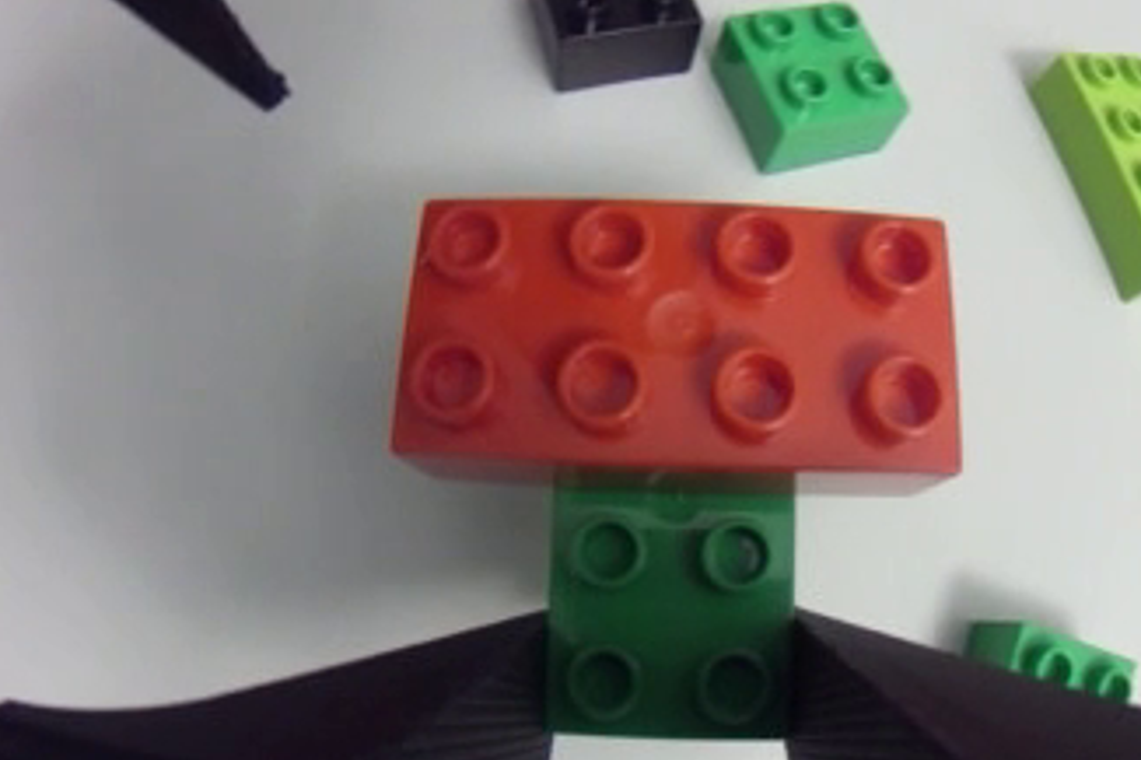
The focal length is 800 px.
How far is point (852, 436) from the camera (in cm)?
8.3
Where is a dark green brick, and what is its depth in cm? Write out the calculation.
Location: (680, 590)
Opposite edges: (547, 605), (792, 605)
Apparent size = 792 - 547 = 245 px
Real size ~ 3.1 cm
Depth = focal length * real size / apparent size = 800 * 3.1 / 245 = 10.1 cm
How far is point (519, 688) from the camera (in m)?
0.082
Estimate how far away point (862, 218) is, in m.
0.087
